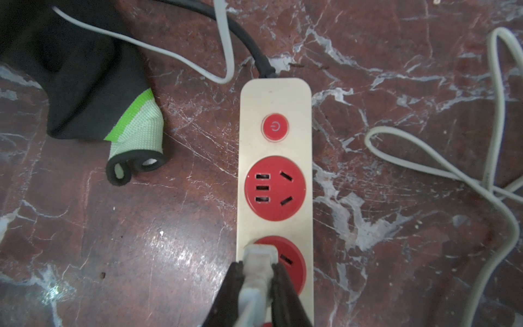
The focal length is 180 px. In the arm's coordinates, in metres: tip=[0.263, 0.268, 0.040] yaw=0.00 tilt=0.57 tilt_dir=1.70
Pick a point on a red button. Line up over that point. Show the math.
Red button: at (274, 127)
Spot straight below the gripper: (261, 243)
Offset right in the picture ~ 0.010 m
Offset up in the picture ~ 0.075 m
Picture right, in the arm's axes = (cos(yaw), sin(yaw)) = (cos(0.00), sin(0.00)) = (1.000, 0.000)
Picture up, in the arm's axes = (-sin(yaw), cos(yaw)) = (0.000, 1.000)
Move = offset right * picture right + offset up * picture up = 0.010 * (1.000, 0.000) + 0.075 * (0.000, 1.000) = (0.010, 0.075) m
Target = tip + move = (0.263, 0.268) + (0.010, 0.075) = (0.273, 0.343) m
Distance to move = sqrt(0.010**2 + 0.075**2) = 0.076 m
Lined up to begin with (within 0.02 m)? 0.076 >= 0.02, so no
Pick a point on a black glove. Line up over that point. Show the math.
Black glove: at (85, 71)
Spot straight below the gripper: (261, 243)
Offset right in the picture ~ -0.134 m
Offset up in the picture ~ 0.121 m
Picture right, in the arm's axes = (cos(yaw), sin(yaw)) = (cos(0.00), sin(0.00)) = (1.000, 0.000)
Picture up, in the arm's axes = (-sin(yaw), cos(yaw)) = (0.000, 1.000)
Move = offset right * picture right + offset up * picture up = -0.134 * (1.000, 0.000) + 0.121 * (0.000, 1.000) = (-0.134, 0.121) m
Target = tip + move = (0.263, 0.268) + (-0.134, 0.121) = (0.129, 0.389) m
Distance to move = sqrt((-0.134)**2 + 0.121**2) = 0.181 m
Lined up to begin with (within 0.02 m)? 0.181 >= 0.02, so no
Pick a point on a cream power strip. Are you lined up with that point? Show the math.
Cream power strip: at (275, 99)
Spot straight below the gripper: (261, 243)
Offset right in the picture ~ 0.011 m
Offset up in the picture ~ 0.092 m
Picture right, in the arm's axes = (cos(yaw), sin(yaw)) = (cos(0.00), sin(0.00)) = (1.000, 0.000)
Picture up, in the arm's axes = (-sin(yaw), cos(yaw)) = (0.000, 1.000)
Move = offset right * picture right + offset up * picture up = 0.011 * (1.000, 0.000) + 0.092 * (0.000, 1.000) = (0.011, 0.092) m
Target = tip + move = (0.263, 0.268) + (0.011, 0.092) = (0.274, 0.360) m
Distance to move = sqrt(0.011**2 + 0.092**2) = 0.093 m
Lined up (within 0.02 m)? 0.093 >= 0.02, so no
